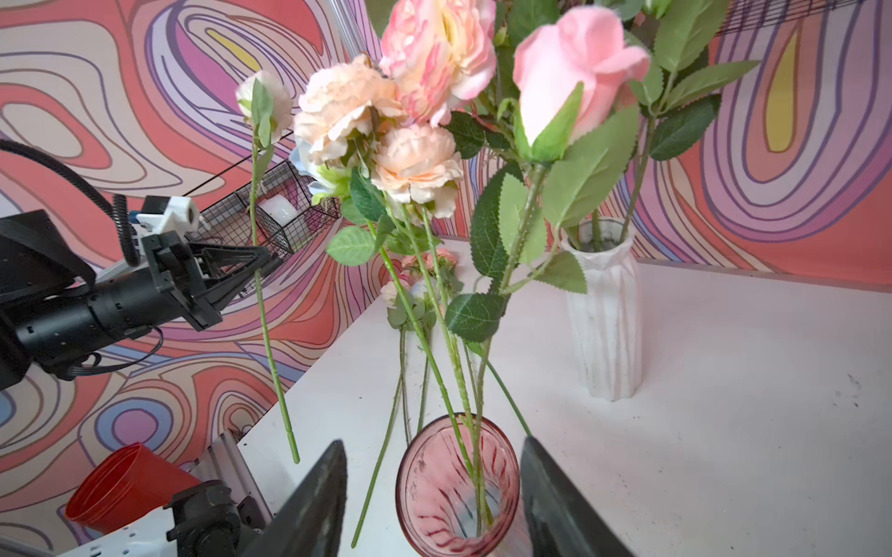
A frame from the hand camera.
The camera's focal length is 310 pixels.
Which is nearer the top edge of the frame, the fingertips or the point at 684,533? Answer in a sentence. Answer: The fingertips are nearer the top of the frame than the point at 684,533.
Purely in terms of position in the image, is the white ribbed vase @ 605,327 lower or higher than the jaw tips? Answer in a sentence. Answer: In the image, the white ribbed vase @ 605,327 appears higher than the jaw tips.
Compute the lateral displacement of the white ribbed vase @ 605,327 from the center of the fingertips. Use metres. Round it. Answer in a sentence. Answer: The lateral move that lines the hand up with the white ribbed vase @ 605,327 is 0.21 metres to the right.
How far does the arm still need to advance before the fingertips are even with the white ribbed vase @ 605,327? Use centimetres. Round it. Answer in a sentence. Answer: The forward distance from the fingertips along the tool axis to the white ribbed vase @ 605,327 is 24 centimetres.
